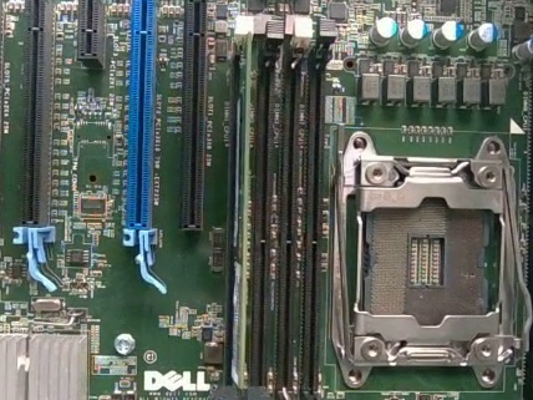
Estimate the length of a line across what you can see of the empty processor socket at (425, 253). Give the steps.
Physical size: about 8.3 cm
Edges: (425, 160), (425, 365)
Size in pixels = 365 - 160 = 205 px
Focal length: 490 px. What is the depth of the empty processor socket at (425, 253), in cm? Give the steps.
Distance = focal length * physical size / size in pixels = 490 * 8.3 / 205 = 19.8 cm
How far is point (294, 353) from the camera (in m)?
0.197
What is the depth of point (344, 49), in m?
0.201
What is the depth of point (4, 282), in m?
0.196
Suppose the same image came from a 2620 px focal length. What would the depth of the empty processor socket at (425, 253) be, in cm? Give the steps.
Distance = focal length * physical size / size in pixels = 2620 * 8.3 / 205 = 106.1 cm
